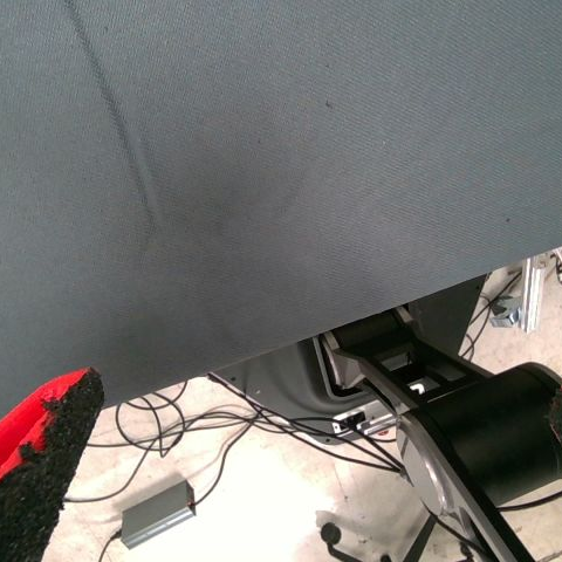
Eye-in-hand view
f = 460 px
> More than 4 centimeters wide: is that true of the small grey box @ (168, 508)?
Yep
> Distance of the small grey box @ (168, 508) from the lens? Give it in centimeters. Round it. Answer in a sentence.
Relative to the camera, the small grey box @ (168, 508) sits at a depth of 121 centimeters.
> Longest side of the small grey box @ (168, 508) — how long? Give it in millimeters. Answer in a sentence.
Tip to tip, the small grey box @ (168, 508) measures about 205 millimeters.
